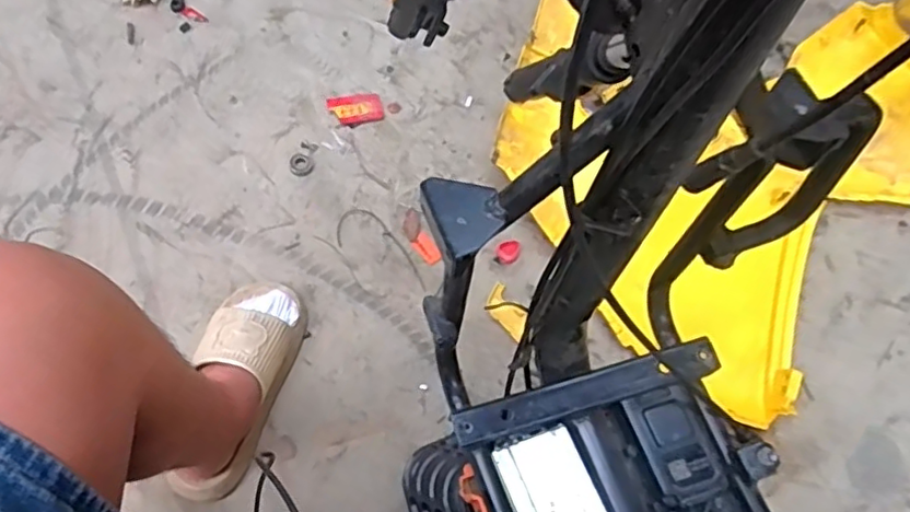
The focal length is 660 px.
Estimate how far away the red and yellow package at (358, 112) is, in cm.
101.5
